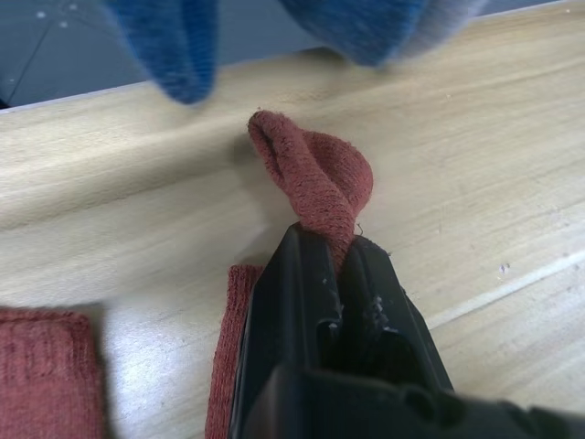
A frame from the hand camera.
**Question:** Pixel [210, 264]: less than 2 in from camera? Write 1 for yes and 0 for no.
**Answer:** 0

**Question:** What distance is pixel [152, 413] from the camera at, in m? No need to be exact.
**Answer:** 0.09 m

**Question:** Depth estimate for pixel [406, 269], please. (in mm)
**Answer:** 121 mm

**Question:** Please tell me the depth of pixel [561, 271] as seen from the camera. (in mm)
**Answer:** 126 mm

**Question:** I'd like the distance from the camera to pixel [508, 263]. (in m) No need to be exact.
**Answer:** 0.12 m

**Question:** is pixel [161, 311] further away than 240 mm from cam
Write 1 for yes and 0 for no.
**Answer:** 0

